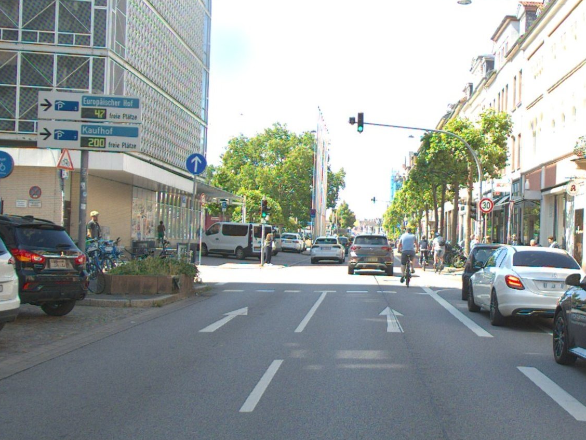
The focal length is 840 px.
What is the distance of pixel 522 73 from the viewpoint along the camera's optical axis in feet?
174

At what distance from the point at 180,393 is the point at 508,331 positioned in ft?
24.2

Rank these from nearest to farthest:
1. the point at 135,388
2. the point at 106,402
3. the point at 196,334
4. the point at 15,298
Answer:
the point at 106,402 < the point at 135,388 < the point at 15,298 < the point at 196,334

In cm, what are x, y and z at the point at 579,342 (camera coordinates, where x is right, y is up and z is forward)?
(351, -143, 998)

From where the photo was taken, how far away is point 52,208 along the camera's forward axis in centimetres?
3936

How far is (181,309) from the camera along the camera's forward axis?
18.0m

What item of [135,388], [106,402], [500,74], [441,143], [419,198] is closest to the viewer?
[106,402]

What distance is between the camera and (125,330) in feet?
46.1

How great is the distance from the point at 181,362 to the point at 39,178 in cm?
3109

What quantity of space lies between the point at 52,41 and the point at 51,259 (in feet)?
102

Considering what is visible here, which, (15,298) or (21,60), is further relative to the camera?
(21,60)

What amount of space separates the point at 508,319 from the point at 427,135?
28.5 m

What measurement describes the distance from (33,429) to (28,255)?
7354 millimetres

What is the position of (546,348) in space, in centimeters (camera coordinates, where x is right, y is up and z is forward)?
(363, -176, 1171)

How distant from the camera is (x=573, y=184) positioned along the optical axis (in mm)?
37529

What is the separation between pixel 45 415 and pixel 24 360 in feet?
12.0

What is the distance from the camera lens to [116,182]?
4757 centimetres

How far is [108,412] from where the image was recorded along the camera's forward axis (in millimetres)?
7487

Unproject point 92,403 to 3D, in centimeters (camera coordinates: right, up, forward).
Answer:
(-182, -160, 788)

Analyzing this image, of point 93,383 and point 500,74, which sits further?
point 500,74

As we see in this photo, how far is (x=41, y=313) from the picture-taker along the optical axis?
15903mm

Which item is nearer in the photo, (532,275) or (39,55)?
(532,275)

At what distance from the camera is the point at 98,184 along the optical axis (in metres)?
44.4
